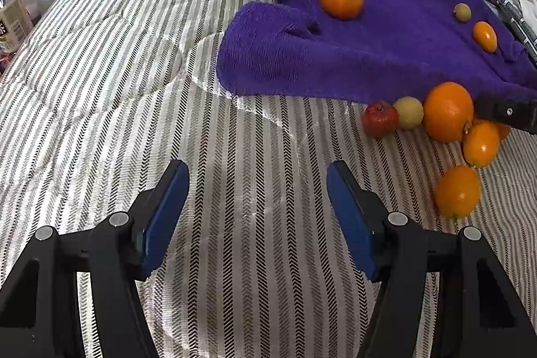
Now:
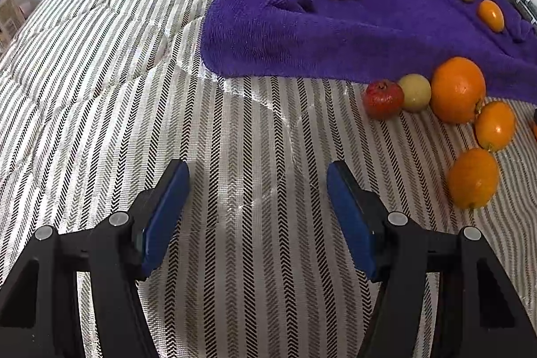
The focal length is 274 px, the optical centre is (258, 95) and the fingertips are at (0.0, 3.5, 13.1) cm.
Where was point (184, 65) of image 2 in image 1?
[200, 82]
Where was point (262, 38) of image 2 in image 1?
[274, 62]
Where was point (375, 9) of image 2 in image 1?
[376, 32]
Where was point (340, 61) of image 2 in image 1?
[343, 82]
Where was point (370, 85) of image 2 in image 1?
[369, 106]
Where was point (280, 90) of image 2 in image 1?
[288, 109]
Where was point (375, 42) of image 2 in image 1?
[376, 67]
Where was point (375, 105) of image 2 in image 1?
[373, 125]
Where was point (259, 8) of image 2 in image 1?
[273, 34]
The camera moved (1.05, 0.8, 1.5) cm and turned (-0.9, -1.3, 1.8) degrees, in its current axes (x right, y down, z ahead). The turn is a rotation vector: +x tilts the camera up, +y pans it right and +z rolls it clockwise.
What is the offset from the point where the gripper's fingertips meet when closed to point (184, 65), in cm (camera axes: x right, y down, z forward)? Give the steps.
Same point in image 1: (200, 82)
Lens distortion: small
Without the rotation = (200, 82) rotated by (0.9, 1.3, -1.8) degrees = (206, 79)
Shift in x = 206 - 184 = 22 px
Pixels from centre = 206 - 258 = -52 px
Depth = (focal length * move right - pixels from centre * move ahead) / shift = (274 * 1.05 - (-52) * 1.5) / 22 = (287.7 - (-78)) / 22 = 365.7 / 22 = 16.6 cm
Right of the camera = (x - centre x) * depth / focal length = (184 - 258) * 16.6 / 274 = -4.5 cm
Down from the camera = (y - centre y) * depth / focal length = (65 - 95) * 16.6 / 274 = -1.8 cm
From the fingertips = (right, down, depth) - fingertips = (-4.5, -1.8, 16.6) - (0.0, 3.5, 13.1) = (-4.5, -5.3, 3.5) cm
Would closing now pinch that exact spot? no
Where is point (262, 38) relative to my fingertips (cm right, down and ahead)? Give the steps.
Same point in image 1: (274, 62)
Lens distortion: small
Without the rotation = (274, 62) rotated by (0.9, 1.3, -1.8) degrees = (279, 57)
Shift in y = 57 - 38 = 19 px
Pixels from centre = 57 - 95 = -38 px
Depth = (focal length * move down - pixels from centre * move ahead) / shift = (274 * 0.8 - (-38) * 1.5) / 19 = (219.2 - (-57)) / 19 = 276.2 / 19 = 14.5 cm
Right of the camera = (x - centre x) * depth / focal length = (262 - 258) * 14.5 / 274 = 0.2 cm
Down from the camera = (y - centre y) * depth / focal length = (38 - 95) * 14.5 / 274 = -3.0 cm
From the fingertips = (right, down, depth) - fingertips = (0.2, -3.0, 14.5) - (0.0, 3.5, 13.1) = (0.2, -6.5, 1.4) cm
Would closing now pinch that exact spot? no
